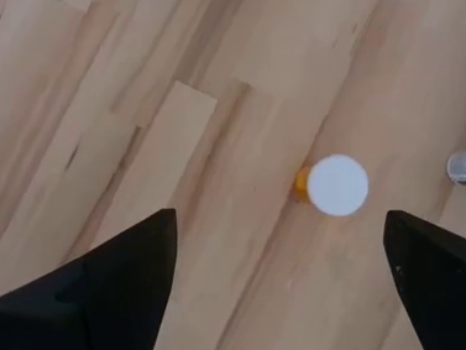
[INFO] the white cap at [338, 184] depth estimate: 295 mm
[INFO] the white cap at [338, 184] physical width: 46 mm
